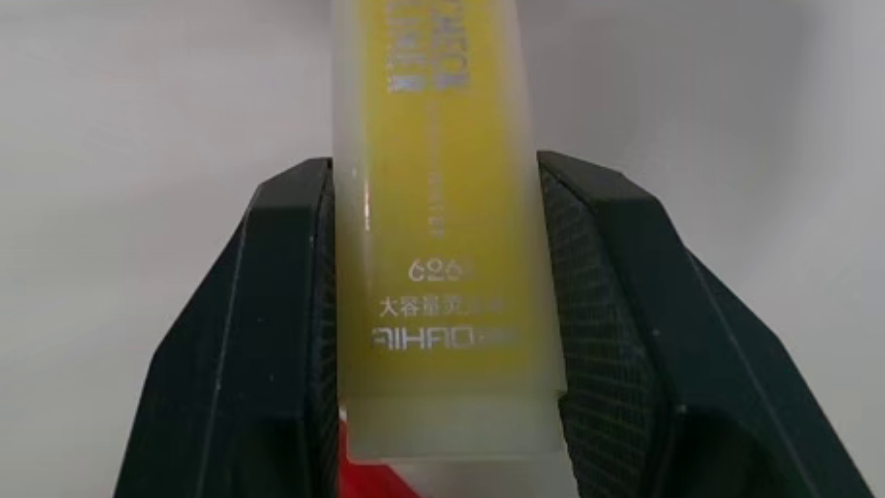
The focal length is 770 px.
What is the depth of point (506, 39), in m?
0.094
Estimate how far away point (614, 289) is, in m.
0.066
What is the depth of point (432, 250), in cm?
8.1
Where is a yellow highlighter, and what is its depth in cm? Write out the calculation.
Location: (428, 64)
Edges: (334, 94), (523, 85)
Span in the image = sqrt((523 - 334)^2 + (94 - 85)^2) = 189 px
Physical span ≈ 2.3 cm
Distance = focal length * physical span / span in the image = 770 * 2.3 / 189 = 9.4 cm
